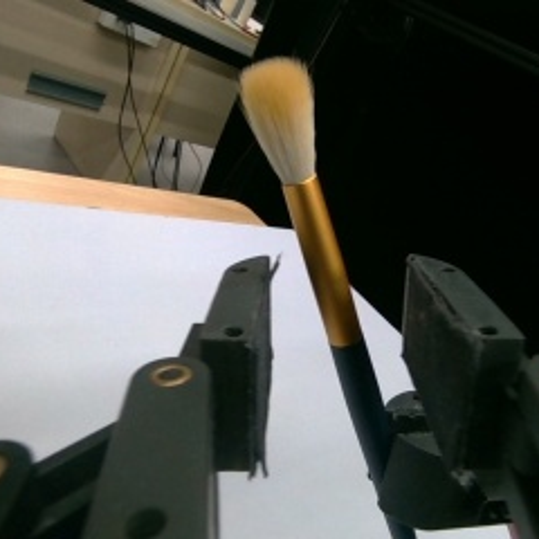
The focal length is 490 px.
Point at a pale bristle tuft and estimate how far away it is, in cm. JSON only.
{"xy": [275, 79], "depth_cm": 8.1}
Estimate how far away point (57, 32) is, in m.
1.269
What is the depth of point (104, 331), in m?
0.316
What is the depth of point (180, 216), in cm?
55.6
